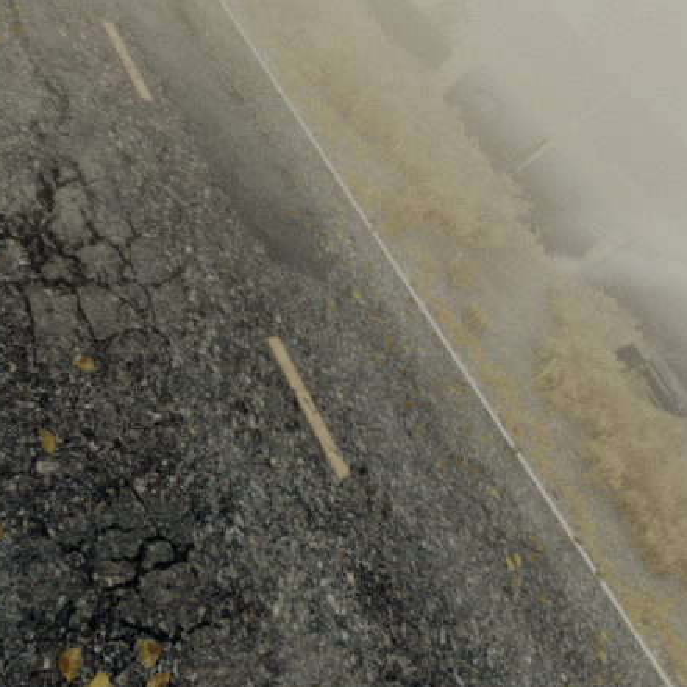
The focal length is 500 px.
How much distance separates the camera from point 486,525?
20.0 ft

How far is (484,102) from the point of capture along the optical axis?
17.7m

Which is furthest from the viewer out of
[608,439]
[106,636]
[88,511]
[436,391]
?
[608,439]

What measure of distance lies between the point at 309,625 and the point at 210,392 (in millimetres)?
1876

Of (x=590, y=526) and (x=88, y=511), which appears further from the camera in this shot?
(x=590, y=526)

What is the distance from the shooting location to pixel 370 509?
4902 millimetres

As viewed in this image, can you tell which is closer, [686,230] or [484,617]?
[484,617]

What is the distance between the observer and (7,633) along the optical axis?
2656 mm

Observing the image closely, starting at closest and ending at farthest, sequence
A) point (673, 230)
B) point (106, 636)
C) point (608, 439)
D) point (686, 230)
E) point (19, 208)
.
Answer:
1. point (106, 636)
2. point (19, 208)
3. point (608, 439)
4. point (686, 230)
5. point (673, 230)

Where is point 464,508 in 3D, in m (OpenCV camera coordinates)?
(1.27, 1.76, 5.96)

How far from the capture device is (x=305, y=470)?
15.0ft

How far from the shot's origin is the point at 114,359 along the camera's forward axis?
3.78 m

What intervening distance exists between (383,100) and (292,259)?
8.99 m

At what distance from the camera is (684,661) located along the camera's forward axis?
304 inches

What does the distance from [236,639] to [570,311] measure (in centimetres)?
1261

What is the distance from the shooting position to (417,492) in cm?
552

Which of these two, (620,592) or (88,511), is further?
(620,592)

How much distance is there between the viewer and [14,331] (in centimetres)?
335

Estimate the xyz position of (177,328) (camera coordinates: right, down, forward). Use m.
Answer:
(-1.50, -0.14, 4.34)

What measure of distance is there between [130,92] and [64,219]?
249 cm
